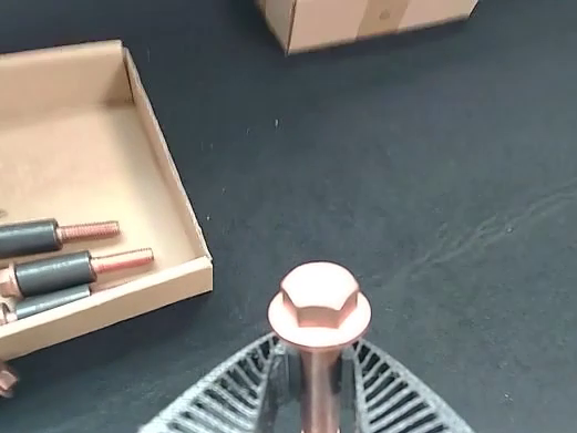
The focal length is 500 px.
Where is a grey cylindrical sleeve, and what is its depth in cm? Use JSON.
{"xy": [45, 276], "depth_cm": 26.0}
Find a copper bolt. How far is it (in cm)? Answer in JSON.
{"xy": [318, 312], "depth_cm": 10.5}
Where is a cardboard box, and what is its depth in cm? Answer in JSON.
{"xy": [84, 155], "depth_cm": 29.0}
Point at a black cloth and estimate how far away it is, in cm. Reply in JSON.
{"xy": [501, 166], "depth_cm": 39.0}
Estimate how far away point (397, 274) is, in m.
0.33
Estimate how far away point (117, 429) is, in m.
0.25
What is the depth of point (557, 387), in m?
0.33
